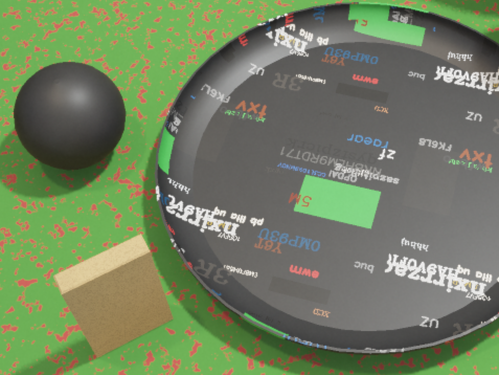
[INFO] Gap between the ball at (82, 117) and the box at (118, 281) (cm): 9.5cm
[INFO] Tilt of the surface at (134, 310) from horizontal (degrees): 90°
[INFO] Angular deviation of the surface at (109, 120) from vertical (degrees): 20°
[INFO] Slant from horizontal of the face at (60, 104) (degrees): 25°
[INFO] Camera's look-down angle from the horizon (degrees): 57°
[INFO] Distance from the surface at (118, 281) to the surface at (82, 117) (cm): 11.8cm
